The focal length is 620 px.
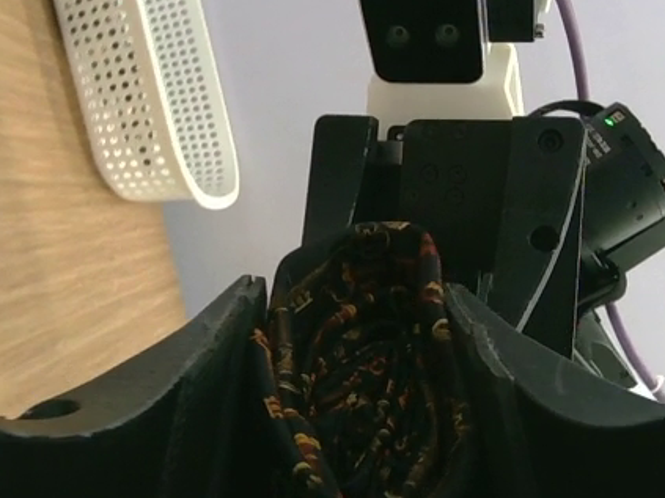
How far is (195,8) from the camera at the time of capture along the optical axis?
74.3 centimetres

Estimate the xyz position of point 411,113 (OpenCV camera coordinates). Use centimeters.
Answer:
(3.0, -5.1, 22.9)

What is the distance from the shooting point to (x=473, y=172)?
20.5cm

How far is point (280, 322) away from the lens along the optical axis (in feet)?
0.420

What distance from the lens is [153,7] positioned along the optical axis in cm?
74.0

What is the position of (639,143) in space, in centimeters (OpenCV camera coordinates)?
(13.2, -4.5, 25.7)

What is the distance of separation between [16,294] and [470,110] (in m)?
0.334

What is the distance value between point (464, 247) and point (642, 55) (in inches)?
26.08

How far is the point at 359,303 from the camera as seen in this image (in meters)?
0.137

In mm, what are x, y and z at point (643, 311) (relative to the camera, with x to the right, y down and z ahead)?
(390, 79, 755)

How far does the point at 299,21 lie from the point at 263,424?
71.9cm

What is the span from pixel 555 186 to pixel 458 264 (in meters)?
0.042

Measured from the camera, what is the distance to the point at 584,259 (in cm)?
28.6

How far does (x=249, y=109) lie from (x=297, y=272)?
66.5cm

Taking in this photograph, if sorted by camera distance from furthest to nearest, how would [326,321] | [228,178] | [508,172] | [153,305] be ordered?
[228,178]
[153,305]
[508,172]
[326,321]

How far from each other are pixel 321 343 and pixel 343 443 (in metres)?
0.022

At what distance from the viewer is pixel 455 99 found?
0.223 metres

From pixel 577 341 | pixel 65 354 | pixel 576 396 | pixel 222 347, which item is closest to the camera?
pixel 576 396

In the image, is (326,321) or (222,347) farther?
(326,321)

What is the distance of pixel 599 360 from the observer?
30.0 centimetres

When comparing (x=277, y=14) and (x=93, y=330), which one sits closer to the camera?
(x=93, y=330)

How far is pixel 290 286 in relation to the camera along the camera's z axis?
0.136m

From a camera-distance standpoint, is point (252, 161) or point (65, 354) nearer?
point (65, 354)
